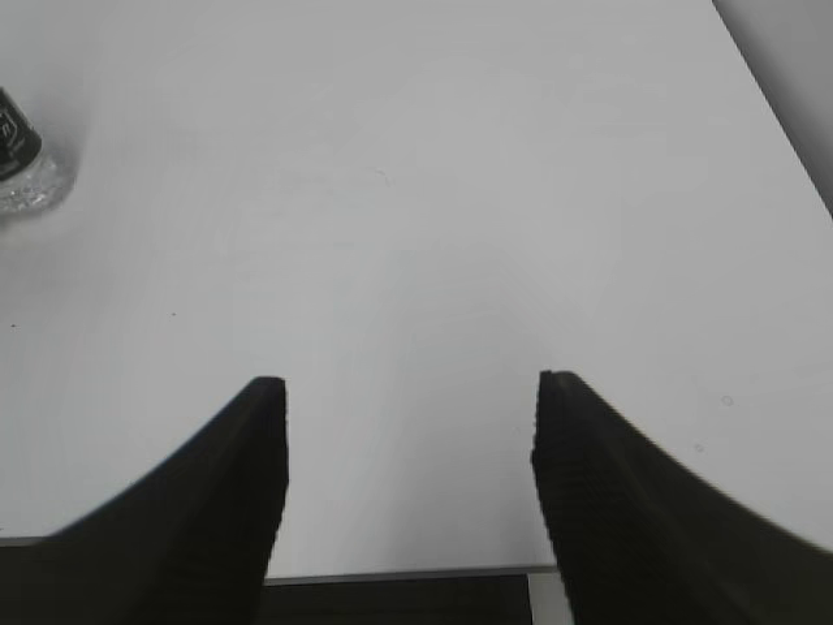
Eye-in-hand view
| gripper tip distance to the bottle at [35, 181] (centimetres) | 43.1 |
